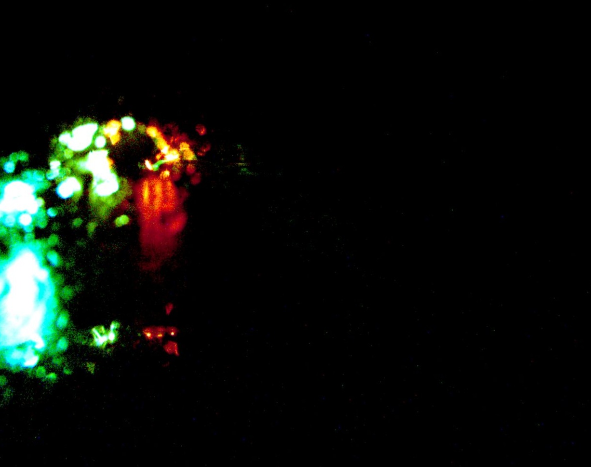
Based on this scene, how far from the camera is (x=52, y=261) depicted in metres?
6.06

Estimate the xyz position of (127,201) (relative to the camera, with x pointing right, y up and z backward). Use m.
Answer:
(-4.70, 0.78, -12.70)

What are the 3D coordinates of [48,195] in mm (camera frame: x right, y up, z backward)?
(-5036, 653, -8890)

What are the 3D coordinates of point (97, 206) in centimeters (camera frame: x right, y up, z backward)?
(-518, 58, -1173)

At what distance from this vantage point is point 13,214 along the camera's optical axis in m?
8.37

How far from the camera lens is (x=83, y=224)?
880 centimetres

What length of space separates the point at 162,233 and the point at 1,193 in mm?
3467

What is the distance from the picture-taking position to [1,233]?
8323 mm

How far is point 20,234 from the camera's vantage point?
8.23m

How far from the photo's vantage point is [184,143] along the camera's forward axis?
53.1 meters

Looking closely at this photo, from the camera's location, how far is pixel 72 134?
71700mm

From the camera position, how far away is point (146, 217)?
32.1ft

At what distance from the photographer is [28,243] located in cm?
705
